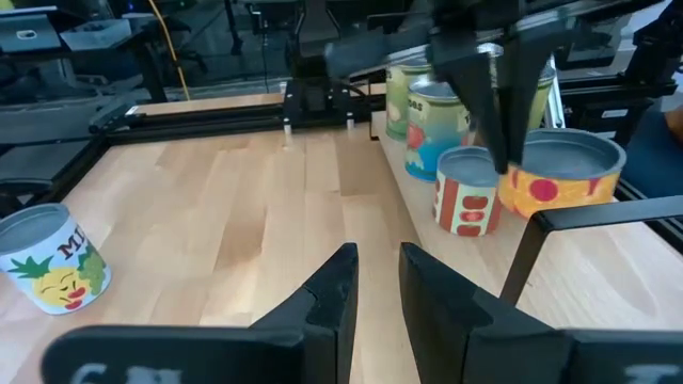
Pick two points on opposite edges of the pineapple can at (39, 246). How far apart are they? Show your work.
Actual size ≈ 10.4 cm
Edge pixels: (15, 213), (82, 306)
Apparent size = √((82 - 15)² + (306 - 213)²) = 115 px
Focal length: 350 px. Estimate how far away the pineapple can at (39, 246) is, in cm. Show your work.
Depth = focal length · actual size / apparent size = 350 · 10.4 / 115 = 31.7 cm
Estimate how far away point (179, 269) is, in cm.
36.1
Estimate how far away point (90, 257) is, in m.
0.326
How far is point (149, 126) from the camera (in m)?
0.604
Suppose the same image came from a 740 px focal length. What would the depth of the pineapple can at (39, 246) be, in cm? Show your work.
Depth = focal length · actual size / apparent size = 740 · 10.4 / 115 = 66.9 cm
